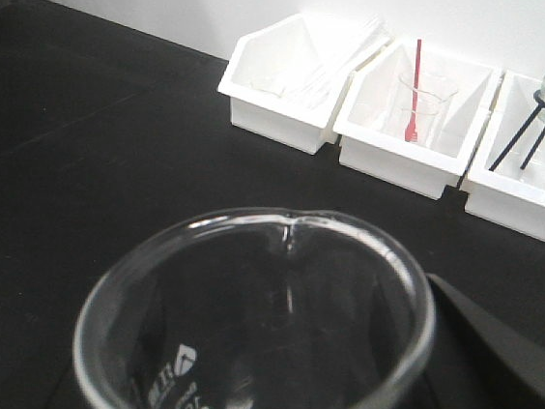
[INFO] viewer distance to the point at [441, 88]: 69 cm
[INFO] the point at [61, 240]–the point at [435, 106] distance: 53 cm
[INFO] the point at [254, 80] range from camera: 64 cm
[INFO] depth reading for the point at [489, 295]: 46 cm
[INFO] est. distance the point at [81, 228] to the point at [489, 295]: 39 cm
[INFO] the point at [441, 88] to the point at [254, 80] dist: 27 cm
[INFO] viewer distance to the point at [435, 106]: 69 cm
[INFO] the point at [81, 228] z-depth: 45 cm
